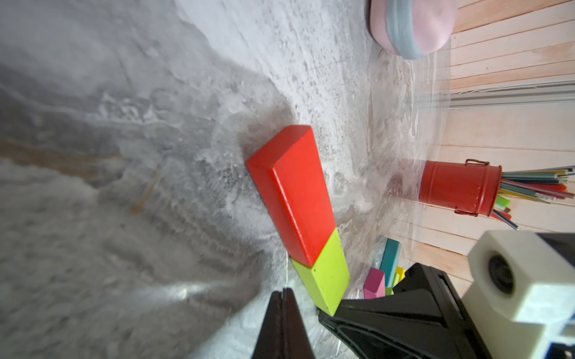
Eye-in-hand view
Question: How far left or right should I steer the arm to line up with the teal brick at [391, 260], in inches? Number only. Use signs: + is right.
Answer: 5.8

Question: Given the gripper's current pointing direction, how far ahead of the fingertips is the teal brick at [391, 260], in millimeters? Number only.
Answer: 137

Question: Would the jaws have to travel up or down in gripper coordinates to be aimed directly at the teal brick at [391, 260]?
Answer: down

